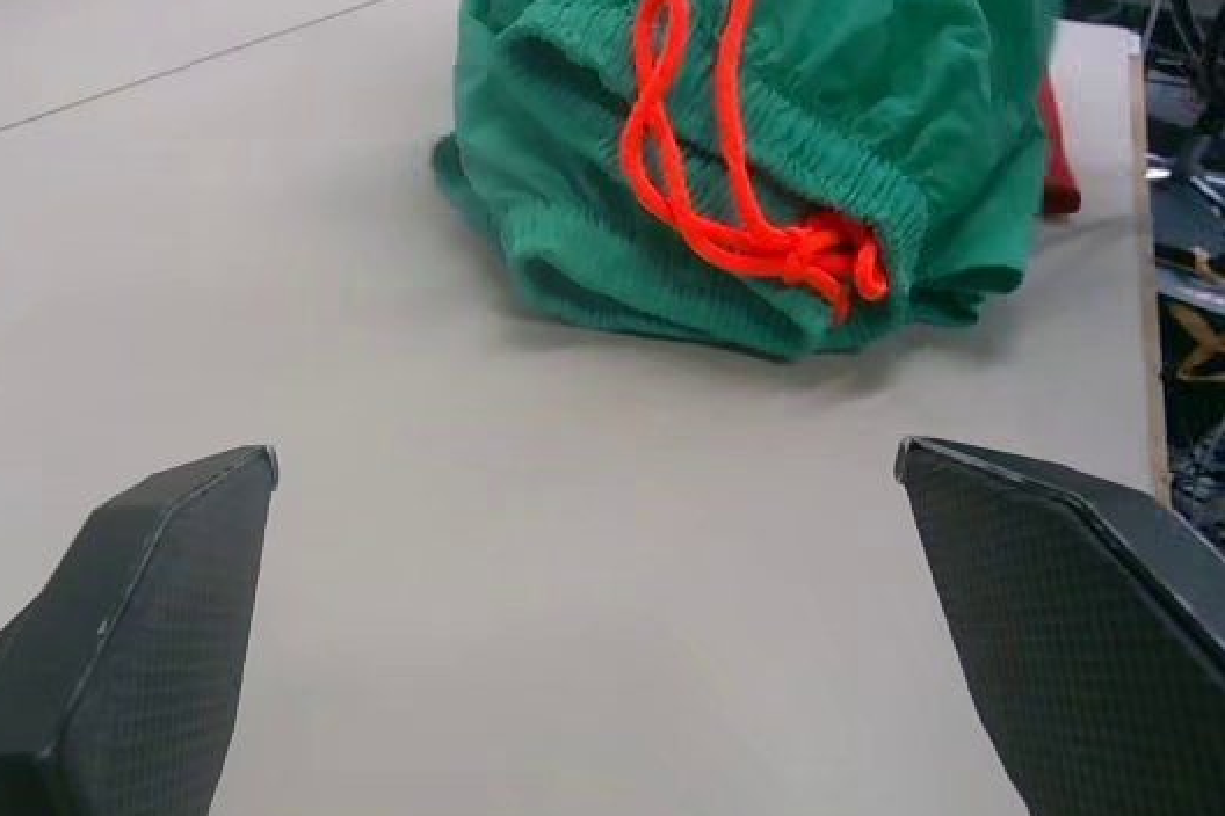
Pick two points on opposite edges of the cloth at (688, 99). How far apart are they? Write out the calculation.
Actual span ≈ 16.1 cm
Edges: (455, 99), (1033, 99)
Span in the image = 1033 − 455 = 578 px
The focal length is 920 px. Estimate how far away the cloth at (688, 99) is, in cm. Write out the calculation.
Distance from the camera = focal length × actual span / span in the image = 920 × 16.1 / 578 = 25.6 cm
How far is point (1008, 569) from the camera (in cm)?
8.0
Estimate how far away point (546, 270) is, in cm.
25.8
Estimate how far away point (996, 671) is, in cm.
8.2
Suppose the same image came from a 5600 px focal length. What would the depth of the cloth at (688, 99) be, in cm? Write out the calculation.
Distance from the camera = focal length × actual span / span in the image = 5600 × 16.1 / 578 = 156.0 cm
